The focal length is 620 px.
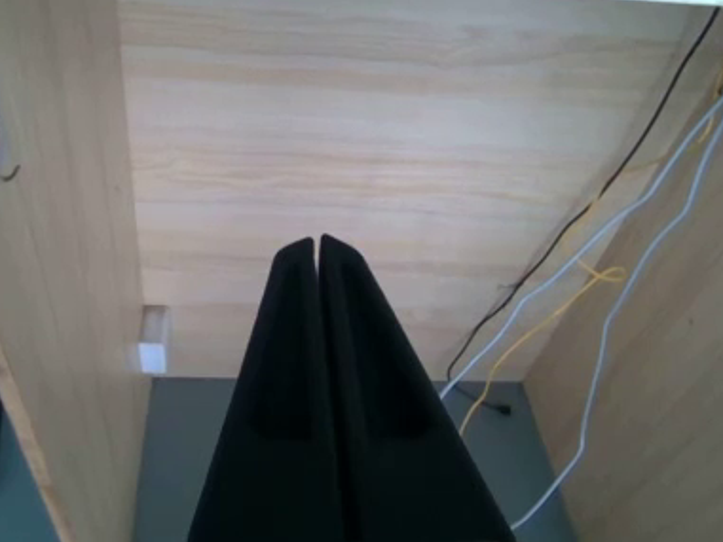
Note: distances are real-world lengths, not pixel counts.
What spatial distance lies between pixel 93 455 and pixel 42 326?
0.760 feet

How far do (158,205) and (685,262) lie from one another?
697mm

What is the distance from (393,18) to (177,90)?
258 millimetres

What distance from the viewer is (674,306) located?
90.2 cm

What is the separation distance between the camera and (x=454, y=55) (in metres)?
0.764

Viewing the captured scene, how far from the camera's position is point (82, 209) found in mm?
548

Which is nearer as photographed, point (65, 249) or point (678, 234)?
point (65, 249)

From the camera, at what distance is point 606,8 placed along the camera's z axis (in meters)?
0.768

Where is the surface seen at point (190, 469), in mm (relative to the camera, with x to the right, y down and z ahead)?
(-284, 328, 995)

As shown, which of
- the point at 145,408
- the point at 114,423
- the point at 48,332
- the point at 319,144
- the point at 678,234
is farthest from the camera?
the point at 145,408

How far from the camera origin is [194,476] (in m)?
0.994

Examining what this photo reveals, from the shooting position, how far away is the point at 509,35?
0.761 m

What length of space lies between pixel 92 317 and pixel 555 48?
0.608 metres

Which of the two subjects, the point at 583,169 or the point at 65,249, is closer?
the point at 65,249

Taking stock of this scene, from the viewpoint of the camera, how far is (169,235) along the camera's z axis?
86.4 centimetres

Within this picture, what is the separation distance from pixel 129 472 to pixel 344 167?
0.524 metres

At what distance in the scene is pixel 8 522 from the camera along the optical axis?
2.775 ft

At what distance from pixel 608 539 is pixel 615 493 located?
0.241 feet

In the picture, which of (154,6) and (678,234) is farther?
(678,234)

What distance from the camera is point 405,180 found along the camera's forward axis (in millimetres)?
878

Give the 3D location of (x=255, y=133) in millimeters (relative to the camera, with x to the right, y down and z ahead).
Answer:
(-137, -169, 779)

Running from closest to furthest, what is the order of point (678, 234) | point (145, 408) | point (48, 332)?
point (48, 332)
point (678, 234)
point (145, 408)

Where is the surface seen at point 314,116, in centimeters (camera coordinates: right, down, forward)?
(-6.4, -18.8, 78.0)
